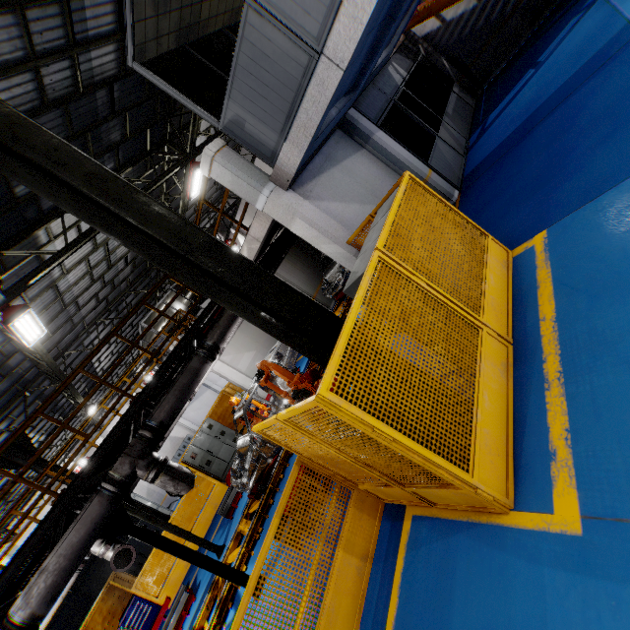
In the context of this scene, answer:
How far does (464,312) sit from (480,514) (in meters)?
2.22

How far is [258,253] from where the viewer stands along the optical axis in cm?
859

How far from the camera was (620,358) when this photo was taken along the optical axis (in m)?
2.93

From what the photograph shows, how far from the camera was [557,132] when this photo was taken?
613 cm

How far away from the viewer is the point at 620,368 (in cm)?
288

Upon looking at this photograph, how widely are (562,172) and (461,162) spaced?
527cm

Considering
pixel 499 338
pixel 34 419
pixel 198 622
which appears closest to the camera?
pixel 499 338

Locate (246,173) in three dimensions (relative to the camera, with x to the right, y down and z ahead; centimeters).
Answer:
(-131, -271, 604)

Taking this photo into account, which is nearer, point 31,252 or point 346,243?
point 346,243

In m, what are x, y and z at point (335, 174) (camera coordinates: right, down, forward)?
(0.48, -3.34, 7.50)

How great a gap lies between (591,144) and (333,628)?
7782 millimetres

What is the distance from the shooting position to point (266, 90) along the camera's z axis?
5027 millimetres

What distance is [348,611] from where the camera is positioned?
12.6 feet

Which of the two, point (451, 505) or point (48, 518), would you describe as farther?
point (48, 518)

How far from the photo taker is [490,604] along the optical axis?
2738 millimetres

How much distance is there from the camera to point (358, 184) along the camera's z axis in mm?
7758

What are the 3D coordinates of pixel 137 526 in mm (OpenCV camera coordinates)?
(-3349, 3980, 5938)

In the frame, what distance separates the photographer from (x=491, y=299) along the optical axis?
444 centimetres

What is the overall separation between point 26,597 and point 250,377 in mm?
11061

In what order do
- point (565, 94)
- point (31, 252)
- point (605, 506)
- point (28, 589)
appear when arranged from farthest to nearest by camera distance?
point (31, 252), point (565, 94), point (28, 589), point (605, 506)

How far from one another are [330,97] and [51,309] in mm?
12213

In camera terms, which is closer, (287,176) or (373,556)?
(373,556)

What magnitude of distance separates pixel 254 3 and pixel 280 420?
5449 mm
